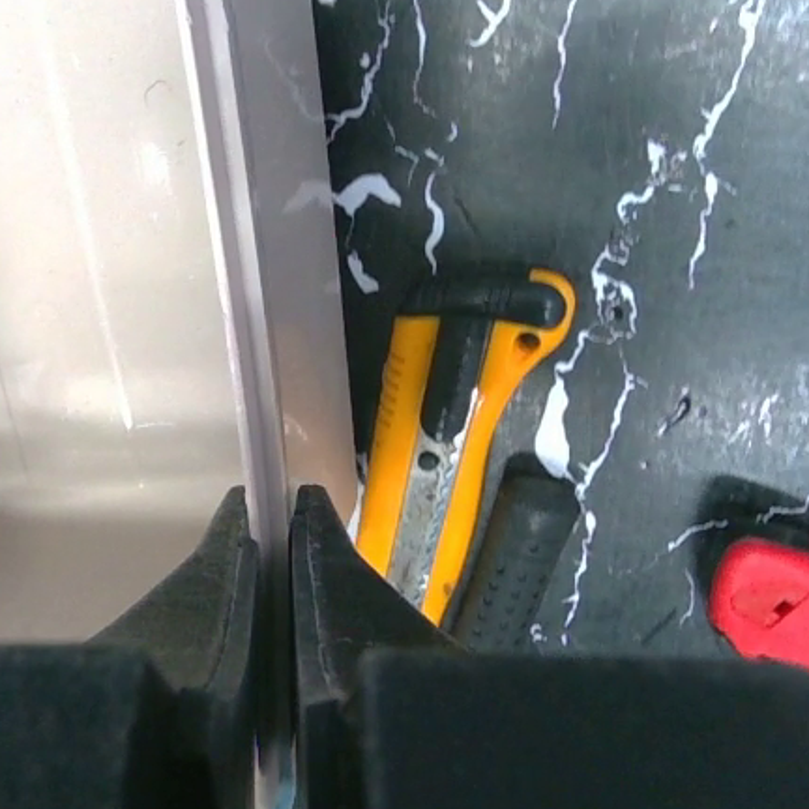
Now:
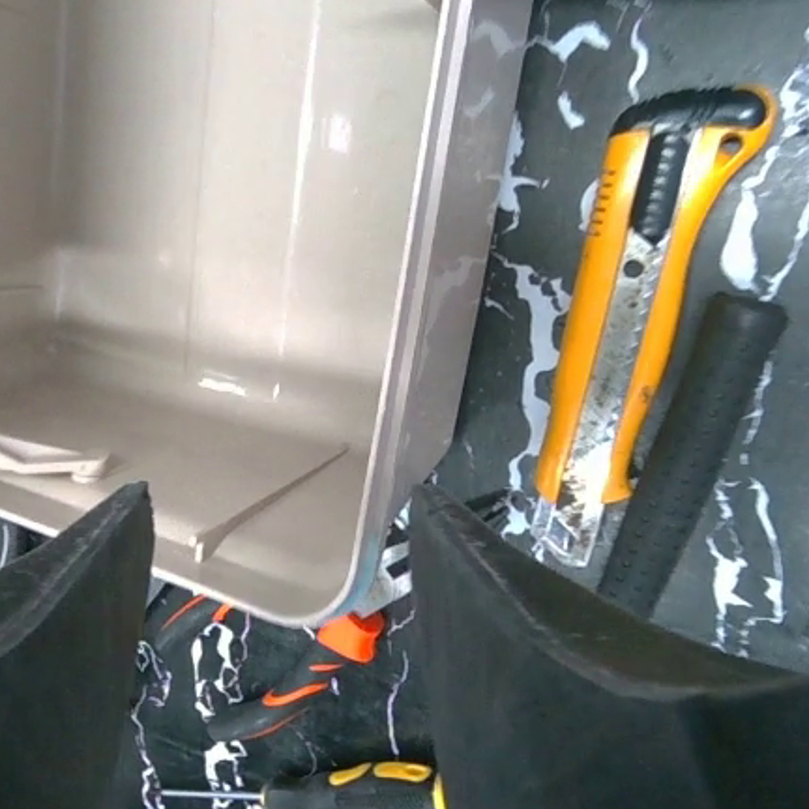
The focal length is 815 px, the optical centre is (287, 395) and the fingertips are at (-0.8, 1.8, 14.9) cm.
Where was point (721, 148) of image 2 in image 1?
[517, 346]
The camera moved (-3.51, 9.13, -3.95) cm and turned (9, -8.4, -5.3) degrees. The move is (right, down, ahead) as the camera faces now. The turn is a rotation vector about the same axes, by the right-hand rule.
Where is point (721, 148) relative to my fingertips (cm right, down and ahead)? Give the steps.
Same point in image 1: (517, 346)
Lens distortion: small
Corrected for the turn = (517, 346) rotated by (-9, 8.4, 5.3) degrees = (652, 504)
Shift in y = 504 - 148 = 356 px
Pixels from centre = 504 - 395 = 109 px
Depth = (focal length * move down - pixels from centre * move ahead) / shift = (815 * 9.13 - 109 * (-3.95)) / 356 = (7440.95 - (-430.55)) / 356 = 7871.5 / 356 = 22.1 cm
Right of the camera ≈ 11.9 cm
Down from the camera ≈ -6.8 cm
From the fingertips = (right, down, depth) - fingertips = (11.9, -6.8, 22.1) - (-0.8, 1.8, 14.9) = (12.7, -8.6, 7.2) cm
Between the fingers? no
